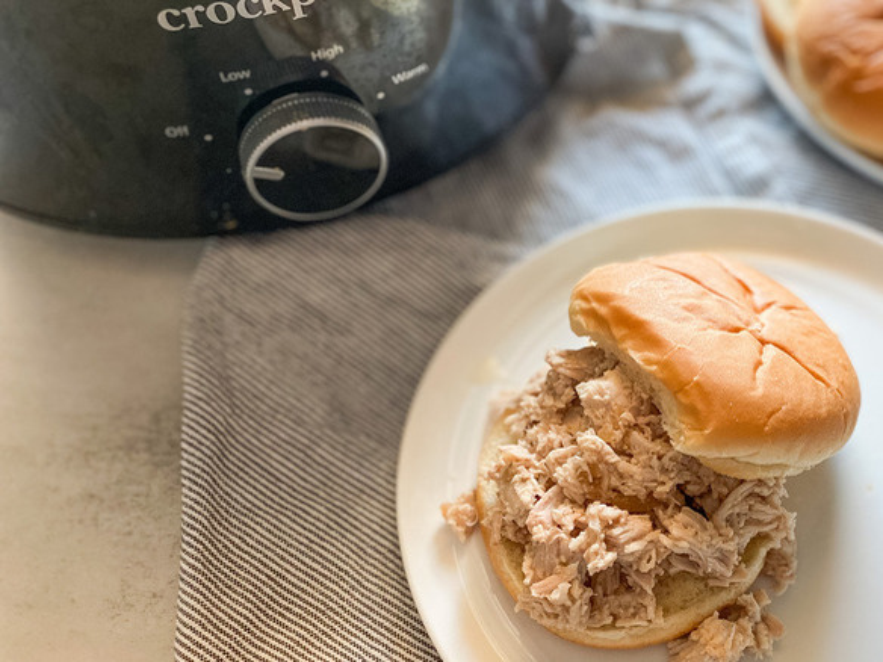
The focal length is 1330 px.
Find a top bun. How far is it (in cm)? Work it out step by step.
Position in the image: (726, 361)
Edges: (587, 274), (844, 440)
Apparent size = sqrt((844 - 587)^2 + (440 - 274)^2) = 306 px
Physical size ≈ 9.9 cm
Depth = focal length * physical size / apparent size = 1330 * 9.9 / 306 = 43.0 cm
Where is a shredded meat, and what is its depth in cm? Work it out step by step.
Position in the image: (617, 501)
Edges: (508, 425), (774, 621)
Apparent size = sqrt((774 - 508)^2 + (621 - 425)^2) = 330 px
Physical size ≈ 10.7 cm
Depth = focal length * physical size / apparent size = 1330 * 10.7 / 330 = 43.1 cm
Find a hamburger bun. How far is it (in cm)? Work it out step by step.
Position in the image: (669, 587)
Edges: (475, 505), (711, 614)
Apparent size = sqrt((711 - 475)^2 + (614 - 505)^2) = 260 px
Physical size ≈ 8.5 cm
Depth = focal length * physical size / apparent size = 1330 * 8.5 / 260 = 43.5 cm
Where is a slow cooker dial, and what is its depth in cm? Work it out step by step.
Position in the image: (312, 156)
Edges: (239, 157), (387, 154)
Apparent size = sqrt((387 - 239)^2 + (157 - 154)^2) = 148 px
Physical size ≈ 5.2 cm
Depth = focal length * physical size / apparent size = 1330 * 5.2 / 148 = 46.7 cm
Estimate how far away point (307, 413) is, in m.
0.50
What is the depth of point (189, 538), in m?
0.45
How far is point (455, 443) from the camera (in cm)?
48.9
